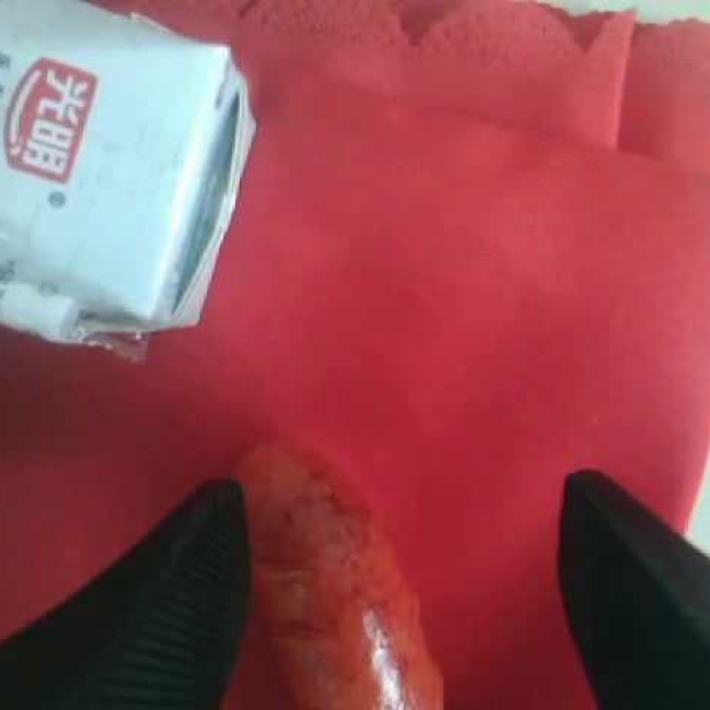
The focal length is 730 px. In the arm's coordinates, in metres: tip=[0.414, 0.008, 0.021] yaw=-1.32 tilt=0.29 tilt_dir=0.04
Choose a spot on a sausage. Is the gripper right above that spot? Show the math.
Sausage: pixel (339, 610)
Where the gripper would land: (389, 479)
Offset right in the picture ≈ -0.010 m
Offset up in the picture ≈ -0.018 m
Picture right, in the arm's axes = (cos(yaw), sin(yaw)) = (cos(-1.32), sin(-1.32)) = (0.248, -0.969)
Picture up, in the arm's axes = (-sin(yaw), cos(yaw)) = (0.969, 0.248)
Move = offset right * picture right + offset up * picture up = -0.010 * (0.248, -0.969) + (-0.018) * (0.969, 0.248) = (-0.020, 0.005) m
New position = tip + move = (0.414, 0.008) + (-0.020, 0.005) = (0.394, 0.013) m
Distance to move = sqrt((-0.020)^2 + 0.005^2) = 0.021 m
Lined up (within 0.02 m)? 0.021 >= 0.02, so no
